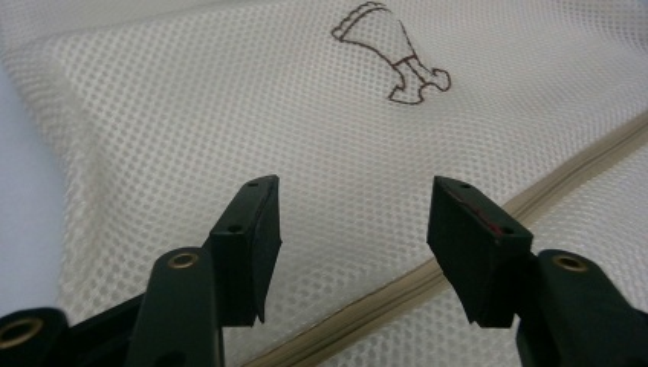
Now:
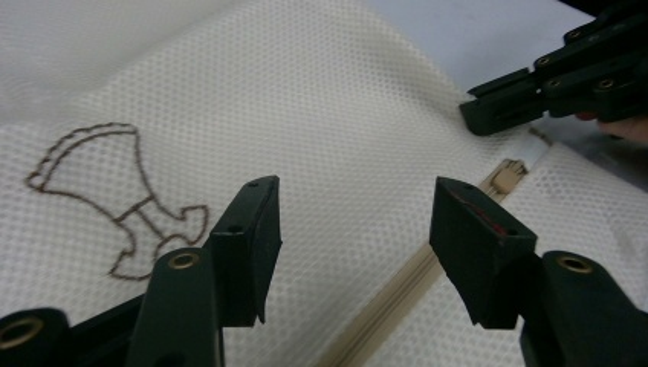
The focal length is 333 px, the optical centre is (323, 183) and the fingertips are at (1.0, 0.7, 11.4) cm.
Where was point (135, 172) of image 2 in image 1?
[402, 38]
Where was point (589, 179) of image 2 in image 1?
out of view
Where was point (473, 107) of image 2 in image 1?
out of view
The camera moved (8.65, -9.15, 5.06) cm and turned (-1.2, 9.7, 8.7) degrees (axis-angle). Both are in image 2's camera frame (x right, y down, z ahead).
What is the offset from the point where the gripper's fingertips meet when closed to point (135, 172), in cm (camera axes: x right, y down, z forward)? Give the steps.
In image 1: (402, 38)
Lens distortion: small
With the camera's turn undone = (402, 38) rotated by (1.2, -9.7, -8.7) degrees = (322, 27)
Parallax in x = 322 − 135 = 187 px
Pixels from centre = 322 − 323 = -1 px
Depth = (focal length × move right − pixels from centre × move ahead) / parallax = (333 × 8.65 − (-1) × 5.06) / 187 = (2880.45 − (-5.06)) / 187 = 2885.51 / 187 = 15.4 cm
Right of the camera ≈ -8.8 cm
Down from the camera ≈ -0.6 cm
Offset = (right, down, depth) − fingertips = (-8.8, -0.6, 15.4) − (1.0, 0.7, 11.4) = (-9.8, -1.3, 4.0) cm
If I closed now, would that point be between the fingertips? no
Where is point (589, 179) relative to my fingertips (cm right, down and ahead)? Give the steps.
In image 1: out of view, so can't triangulate
Estimated depth ≈ 17.3 cm
Right of the camera ≈ 14.0 cm
Down from the camera ≈ -0.2 cm
Offset = (right, down, depth) − fingertips = (14.0, -0.2, 17.3) − (1.0, 0.7, 11.4) = (13.0, -0.9, 5.9) cm
If I closed now, would that point be between the fingertips? no
